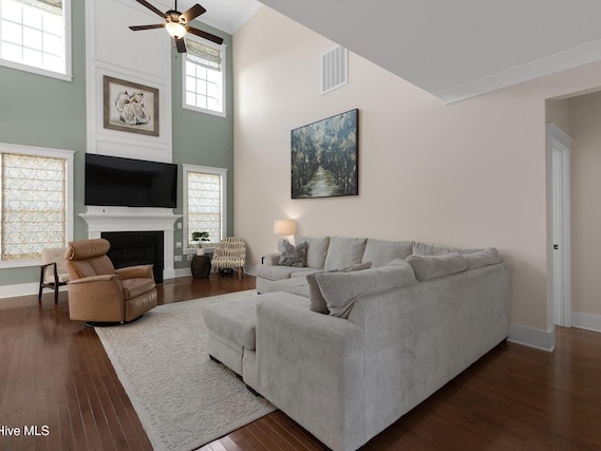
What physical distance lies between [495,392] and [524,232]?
1.69m

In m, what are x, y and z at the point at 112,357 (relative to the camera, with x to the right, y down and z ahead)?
(-1.74, 1.22, 2.74)

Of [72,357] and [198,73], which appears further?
[198,73]

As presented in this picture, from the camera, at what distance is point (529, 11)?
6.87ft

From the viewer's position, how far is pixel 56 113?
5.29 meters

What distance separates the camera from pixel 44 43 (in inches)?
209

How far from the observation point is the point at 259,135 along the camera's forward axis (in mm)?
6884

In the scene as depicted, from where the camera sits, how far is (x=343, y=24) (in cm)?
220

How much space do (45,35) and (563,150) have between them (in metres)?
8.28

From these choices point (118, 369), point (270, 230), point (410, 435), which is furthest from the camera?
point (270, 230)

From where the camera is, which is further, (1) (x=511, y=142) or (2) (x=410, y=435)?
(1) (x=511, y=142)

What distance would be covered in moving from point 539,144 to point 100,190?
6657mm

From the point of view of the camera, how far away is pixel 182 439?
1.71m

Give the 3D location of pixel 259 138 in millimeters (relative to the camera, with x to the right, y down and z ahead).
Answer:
(-952, -1979, 6888)

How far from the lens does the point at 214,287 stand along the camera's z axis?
18.5 ft

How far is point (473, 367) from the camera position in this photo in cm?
268

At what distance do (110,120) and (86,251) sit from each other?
3347mm

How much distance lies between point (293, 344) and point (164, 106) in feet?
21.3

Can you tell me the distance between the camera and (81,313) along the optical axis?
3453 millimetres

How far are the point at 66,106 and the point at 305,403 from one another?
6.51 m

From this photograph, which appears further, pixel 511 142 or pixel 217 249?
pixel 217 249

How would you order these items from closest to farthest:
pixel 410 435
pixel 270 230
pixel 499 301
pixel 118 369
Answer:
pixel 410 435 < pixel 118 369 < pixel 499 301 < pixel 270 230

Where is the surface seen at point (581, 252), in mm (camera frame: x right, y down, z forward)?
(3328, 326, 3700)
